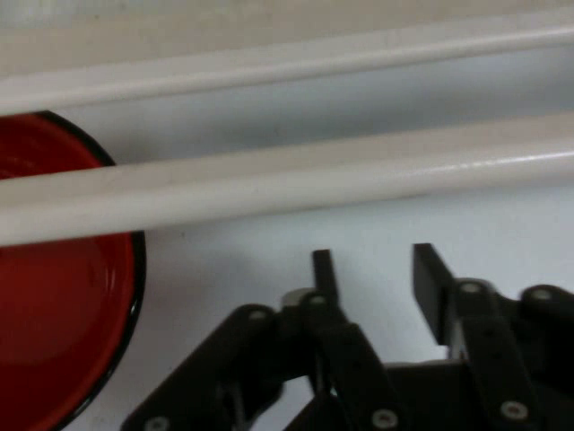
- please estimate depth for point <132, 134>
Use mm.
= 271
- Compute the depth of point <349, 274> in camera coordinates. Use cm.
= 25.0
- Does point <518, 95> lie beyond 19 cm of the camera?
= yep
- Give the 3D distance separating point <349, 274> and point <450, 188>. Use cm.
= 10.4
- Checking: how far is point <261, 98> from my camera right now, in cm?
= 27.1
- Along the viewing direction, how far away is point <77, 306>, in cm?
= 25.0
